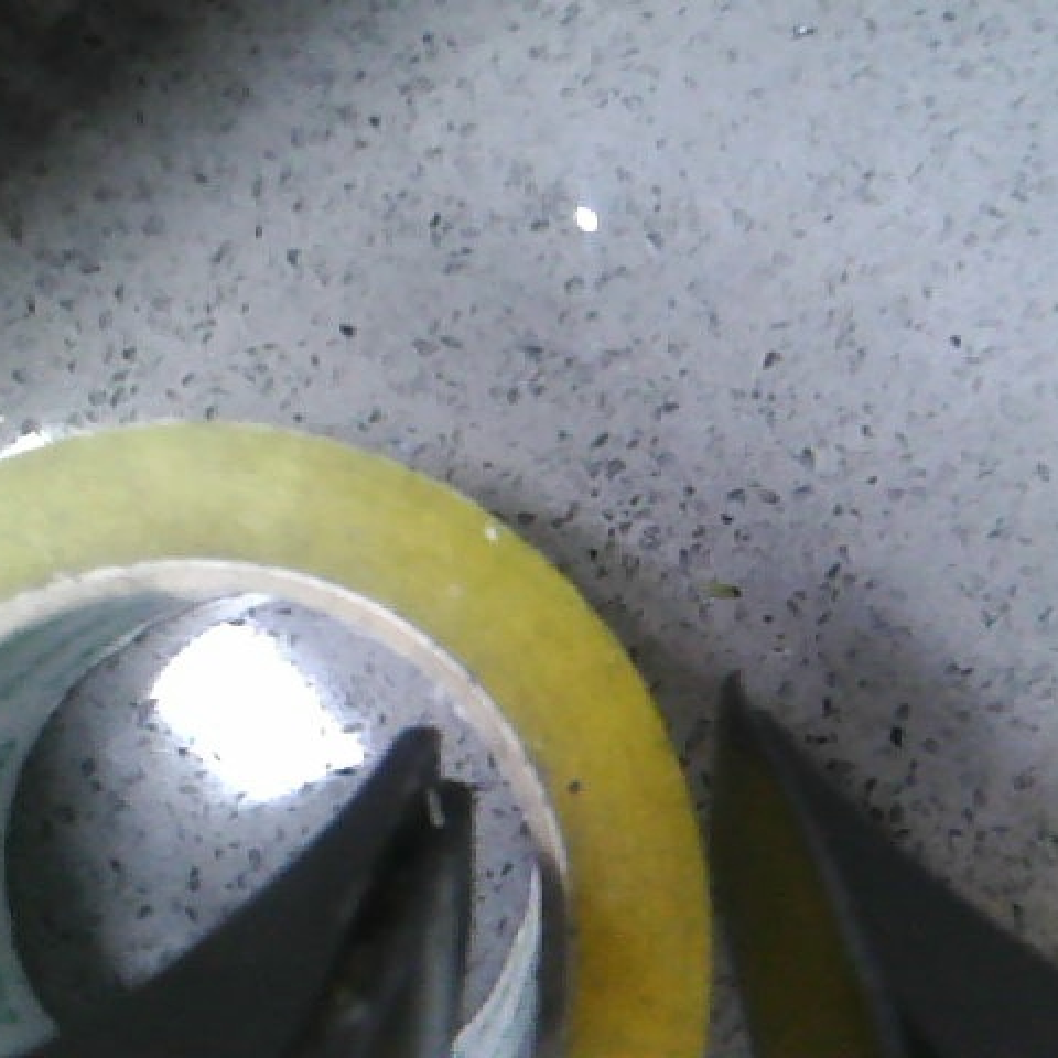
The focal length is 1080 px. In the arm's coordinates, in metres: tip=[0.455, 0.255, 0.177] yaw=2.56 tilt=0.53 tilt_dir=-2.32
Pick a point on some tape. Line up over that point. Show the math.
Tape: at (12, 571)
Spot straight below the gripper: (593, 801)
Gap right in the picture ≈ -0.061 m
Gap up in the picture ≈ 0.025 m
Picture right, in the arm's axes = (cos(yaw), sin(yaw)) = (cos(2.56), sin(2.56)) = (-0.836, 0.549)
Picture up, in the arm's axes = (-sin(yaw), cos(yaw)) = (-0.549, -0.836)
Move = gap right * picture right + gap up * picture up = -0.061 * (-0.836, 0.549) + 0.025 * (-0.549, -0.836) = (0.037, -0.054) m
Target = tip + move = (0.455, 0.255) + (0.037, -0.054) = (0.492, 0.201) m
Length of the move = sqrt(0.037^2 + (-0.054)^2) = 0.065 m
Lined up before moving (within 0.02 m)? 0.065 >= 0.02, so no
